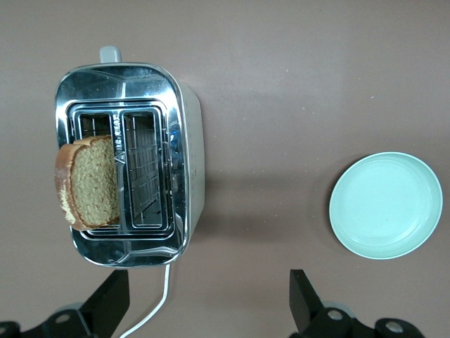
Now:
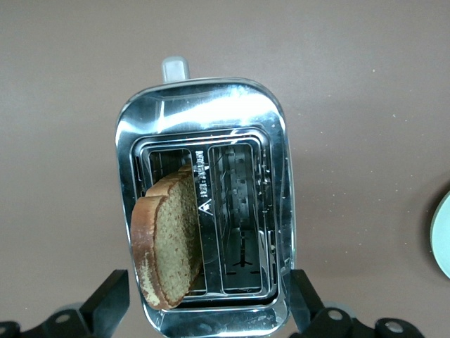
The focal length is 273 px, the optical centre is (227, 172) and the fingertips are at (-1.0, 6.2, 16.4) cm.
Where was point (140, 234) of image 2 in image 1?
[61, 167]
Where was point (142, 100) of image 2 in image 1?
[75, 74]
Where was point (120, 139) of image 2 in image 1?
[58, 102]
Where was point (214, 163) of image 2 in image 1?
[128, 125]
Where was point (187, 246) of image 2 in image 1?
[109, 190]
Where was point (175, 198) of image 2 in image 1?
[98, 149]
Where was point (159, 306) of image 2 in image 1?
[76, 225]
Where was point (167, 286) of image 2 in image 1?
[82, 210]
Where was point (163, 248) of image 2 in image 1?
[80, 181]
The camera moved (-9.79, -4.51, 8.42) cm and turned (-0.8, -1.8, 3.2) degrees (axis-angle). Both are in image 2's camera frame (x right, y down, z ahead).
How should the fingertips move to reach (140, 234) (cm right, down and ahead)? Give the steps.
Same point in image 1: (61, 167)
Lens distortion: small
With the camera's turn undone = (61, 167) rotated by (0.8, 1.8, -3.2) degrees = (72, 172)
Shift in x = 72 - 140 = -68 px
Pixels from centre = 72 - 227 = -155 px
Depth = (focal length · move right - pixels from centre · move ahead) / shift = (273 · (-9.79) - (-155) · 8.42) / (-68) = (-2672.67 - (-1305.1)) / (-68) = -1367.57 / (-68) = 20.1 cm
Right of the camera = (x - centre x) · depth / focal length = (140 - 227) · 20.1 / 273 = -6.4 cm
Down from the camera = (y - centre y) · depth / focal length = (234 - 172) · 20.1 / 273 = 4.6 cm
From the fingertips = (right, down, depth) - fingertips = (-6.4, 4.6, 20.1) - (-1.0, 6.2, 16.4) = (-5.4, -1.6, 3.7) cm
Is that point where the fingertips would close? no
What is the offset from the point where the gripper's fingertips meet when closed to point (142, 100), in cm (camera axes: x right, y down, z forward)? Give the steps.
Same point in image 1: (75, 74)
Lens distortion: small
With the camera's turn undone = (75, 74) rotated by (0.8, 1.8, -3.2) degrees = (80, 80)
Shift in x = 80 - 142 = -62 px
Pixels from centre = 80 - 227 = -147 px
Depth = (focal length · move right - pixels from centre · move ahead) / shift = (273 · (-9.79) - (-147) · 8.42) / (-62) = (-2672.67 - (-1237.74)) / (-62) = -1434.93 / (-62) = 23.1 cm
Right of the camera = (x - centre x) · depth / focal length = (142 - 227) · 23.1 / 273 = -7.2 cm
Down from the camera = (y - centre y) · depth / focal length = (100 - 172) · 23.1 / 273 = -6.1 cm
From the fingertips = (right, down, depth) - fingertips = (-7.2, -6.1, 23.1) - (-1.0, 6.2, 16.4) = (-6.2, -12.3, 6.7) cm
Is that point where the fingertips would close? no
